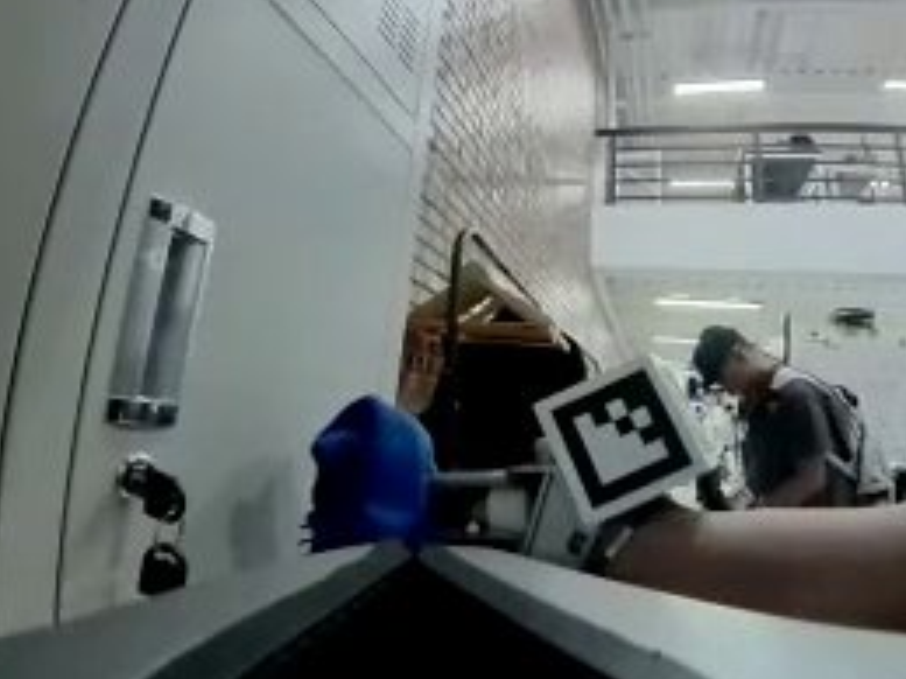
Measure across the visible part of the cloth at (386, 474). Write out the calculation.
Actual span ≈ 6.6 cm
Opposite edges: (316, 474), (435, 474)
Apparent span = 435 − 316 = 119 px
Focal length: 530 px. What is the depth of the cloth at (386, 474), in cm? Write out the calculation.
Distance from the camera = focal length × actual span / apparent span = 530 × 6.6 / 119 = 29.4 cm
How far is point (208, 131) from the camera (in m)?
0.253
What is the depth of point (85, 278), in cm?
19.5
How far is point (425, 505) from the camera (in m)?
0.274
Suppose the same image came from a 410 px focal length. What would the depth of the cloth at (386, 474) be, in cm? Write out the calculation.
Distance from the camera = focal length × actual span / apparent span = 410 × 6.6 / 119 = 22.7 cm
